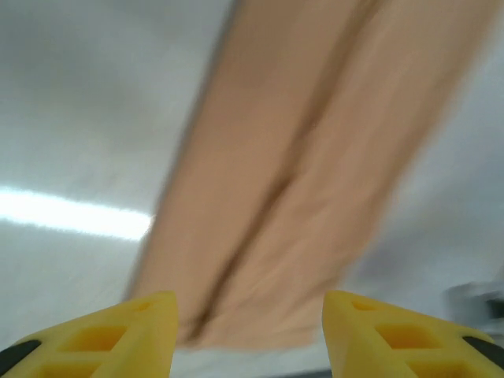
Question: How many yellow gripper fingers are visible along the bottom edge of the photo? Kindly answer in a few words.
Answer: Two yellow fingers

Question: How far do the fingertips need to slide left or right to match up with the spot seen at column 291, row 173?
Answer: right: 3.0 centimeters

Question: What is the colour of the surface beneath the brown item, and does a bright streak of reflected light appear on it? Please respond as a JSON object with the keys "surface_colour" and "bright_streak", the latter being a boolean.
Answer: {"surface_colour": "light grey", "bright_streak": true}

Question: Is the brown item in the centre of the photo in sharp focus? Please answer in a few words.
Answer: No, it is blurry

